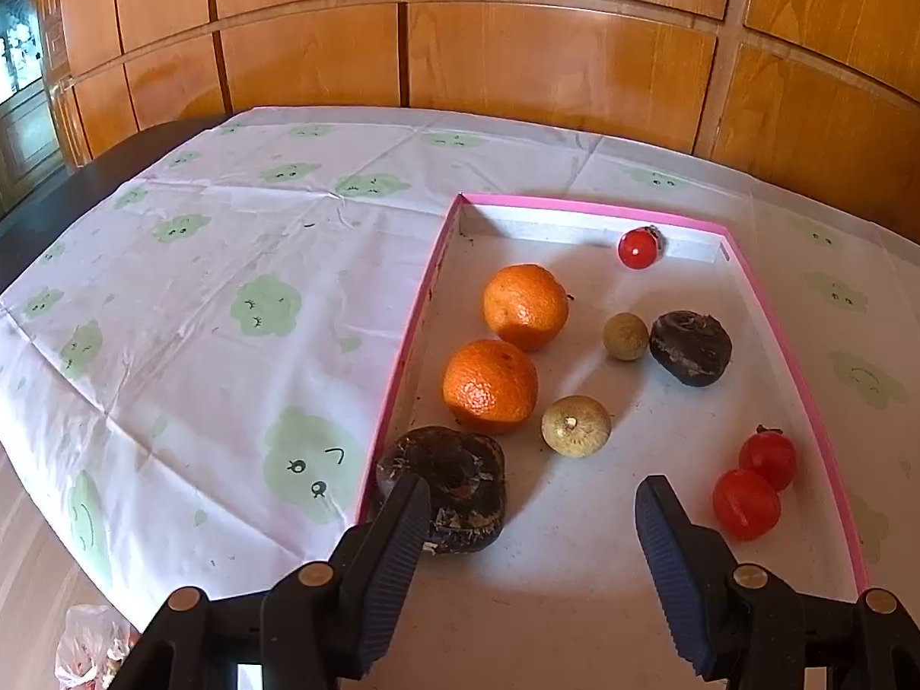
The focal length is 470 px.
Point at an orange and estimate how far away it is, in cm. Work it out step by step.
Pixel: (523, 298)
Endpoints: (494, 275), (555, 336)
Apparent size = sqrt((555 - 494)^2 + (336 - 275)^2) = 86 px
Physical size ≈ 4.0 cm
Depth = focal length * physical size / apparent size = 470 * 4.0 / 86 = 21.9 cm
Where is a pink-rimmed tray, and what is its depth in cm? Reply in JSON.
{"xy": [532, 659], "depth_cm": 13.8}
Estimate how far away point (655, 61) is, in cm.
41.9
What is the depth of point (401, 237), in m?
0.303
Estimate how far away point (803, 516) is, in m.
0.178
